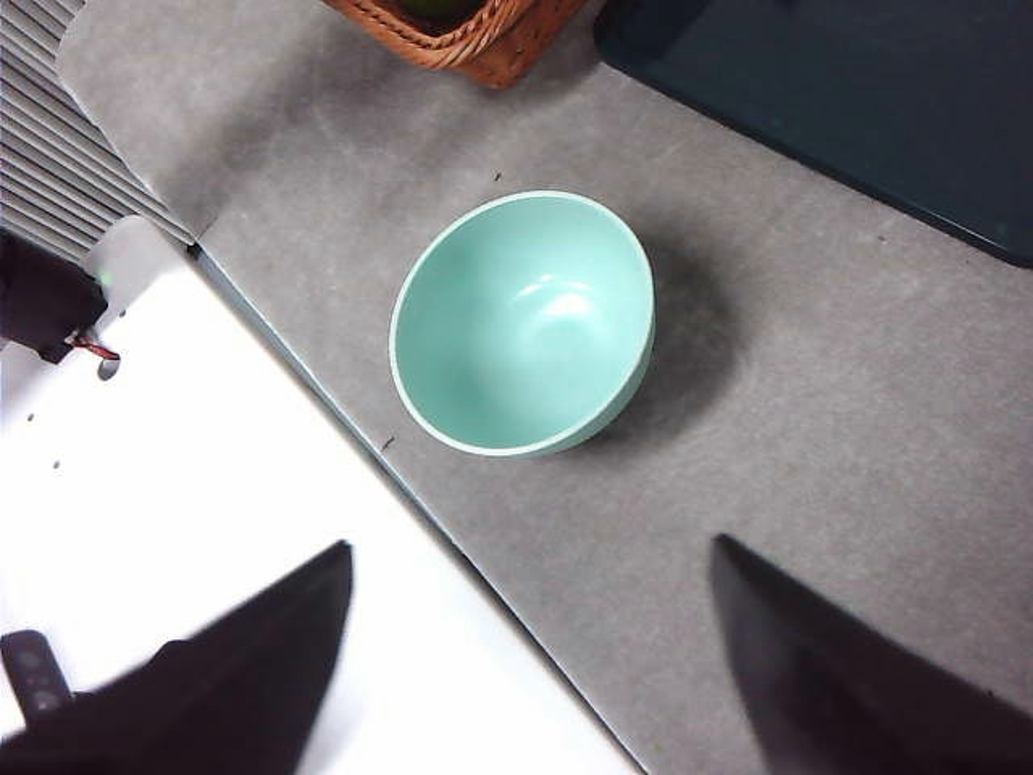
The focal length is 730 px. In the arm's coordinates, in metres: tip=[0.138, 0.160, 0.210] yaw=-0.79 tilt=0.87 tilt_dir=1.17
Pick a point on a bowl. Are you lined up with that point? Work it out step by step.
Bowl: pixel (525, 323)
Spot straight below the gripper: (731, 643)
Gap right in the picture ≈ -0.083 m
Gap up in the picture ≈ 0.151 m
Picture right, in the arm's axes = (cos(yaw), sin(yaw)) = (cos(-0.79), sin(-0.79)) = (0.704, -0.710)
Picture up, in the arm's axes = (-sin(yaw), cos(yaw)) = (0.710, 0.704)
Move = gap right × picture right + gap up × picture up = -0.083 × (0.704, -0.710) + 0.151 × (0.710, 0.704) = (0.049, 0.165) m
New position = tip + move = (0.138, 0.160) + (0.049, 0.165) = (0.187, 0.325) m
Distance to move = √(0.049² + 0.165²) = 0.172 m
Lined up (within 0.02 m)? 0.172 ≥ 0.02, so no
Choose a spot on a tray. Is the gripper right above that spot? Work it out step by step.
Tray: pixel (840, 113)
Spot straight below the gripper: (731, 643)
Gap right in the picture ≈ 0.073 m
Gap up in the picture ≈ 0.226 m
Picture right, in the arm's axes = (cos(yaw), sin(yaw)) = (cos(-0.79), sin(-0.79)) = (0.704, -0.710)
Picture up, in the arm's axes = (-sin(yaw), cos(yaw)) = (0.710, 0.704)
Move = gap right × picture right + gap up × picture up = 0.073 × (0.704, -0.710) + 0.226 × (0.710, 0.704) = (0.212, 0.107) m
New position = tip + move = (0.138, 0.160) + (0.212, 0.107) = (0.350, 0.267) m
Distance to move = √(0.212² + 0.107²) = 0.237 m
Lined up (within 0.02 m)? 0.237 ≥ 0.02, so no
